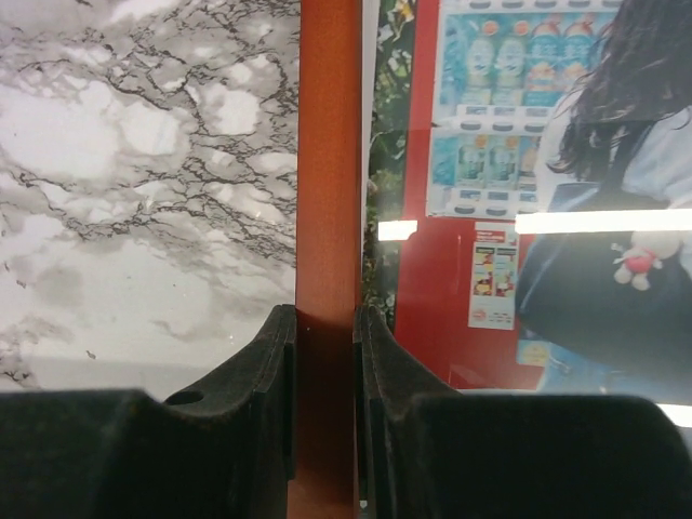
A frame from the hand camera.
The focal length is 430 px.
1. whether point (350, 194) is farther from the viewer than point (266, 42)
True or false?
false
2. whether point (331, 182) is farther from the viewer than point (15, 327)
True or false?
false
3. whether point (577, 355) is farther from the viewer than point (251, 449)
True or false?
true
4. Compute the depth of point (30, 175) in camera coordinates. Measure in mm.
Approximately 215 millimetres.
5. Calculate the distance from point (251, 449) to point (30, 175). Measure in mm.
Straight line: 218 millimetres.
